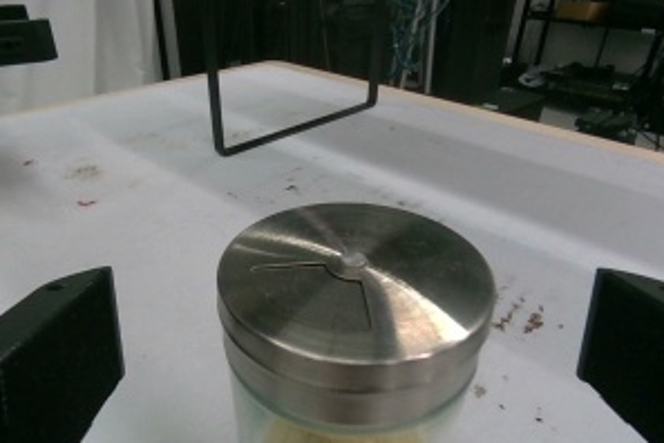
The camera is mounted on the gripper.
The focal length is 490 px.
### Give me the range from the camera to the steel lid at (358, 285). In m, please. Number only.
0.083

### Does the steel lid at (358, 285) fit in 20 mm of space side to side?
no

